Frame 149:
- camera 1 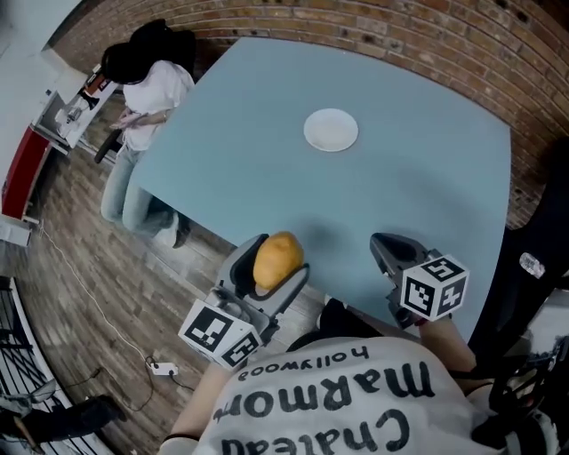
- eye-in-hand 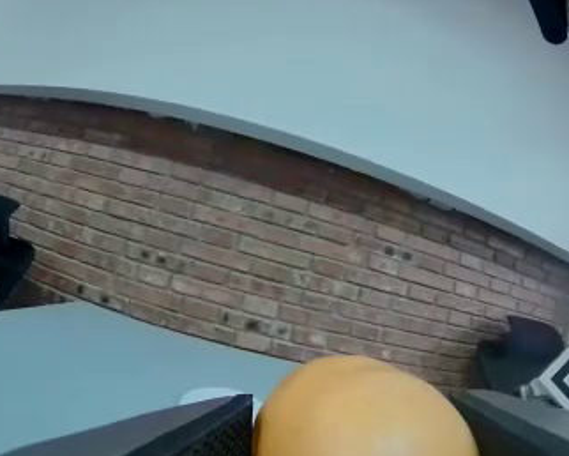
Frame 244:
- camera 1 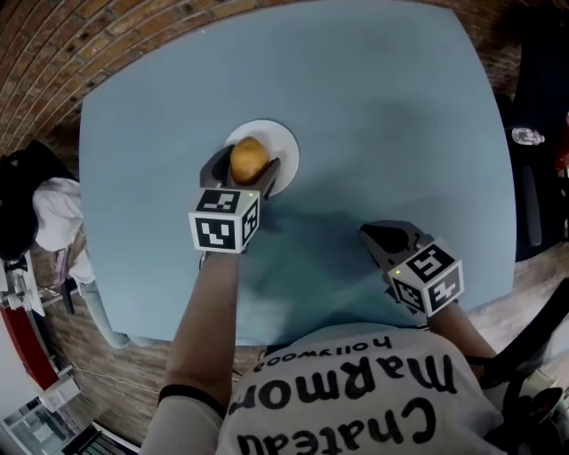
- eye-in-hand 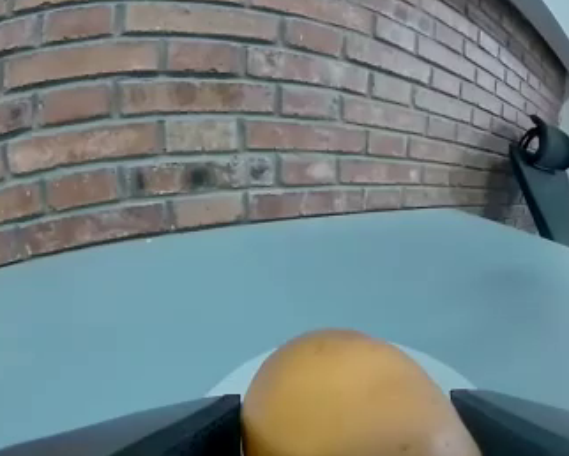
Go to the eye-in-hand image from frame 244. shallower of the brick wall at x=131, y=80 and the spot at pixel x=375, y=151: the brick wall at x=131, y=80
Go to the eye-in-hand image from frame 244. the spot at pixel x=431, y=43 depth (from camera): 20.3 inches
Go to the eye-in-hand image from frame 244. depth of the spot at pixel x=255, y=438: 2.6 inches
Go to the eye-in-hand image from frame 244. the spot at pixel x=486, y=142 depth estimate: 26.5 inches
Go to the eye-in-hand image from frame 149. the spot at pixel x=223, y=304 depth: 33.1 inches
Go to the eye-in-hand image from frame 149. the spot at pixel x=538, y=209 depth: 30.2 inches
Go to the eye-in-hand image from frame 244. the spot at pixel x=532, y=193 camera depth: 21.7 inches
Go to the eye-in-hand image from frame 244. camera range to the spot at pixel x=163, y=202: 16.6 inches
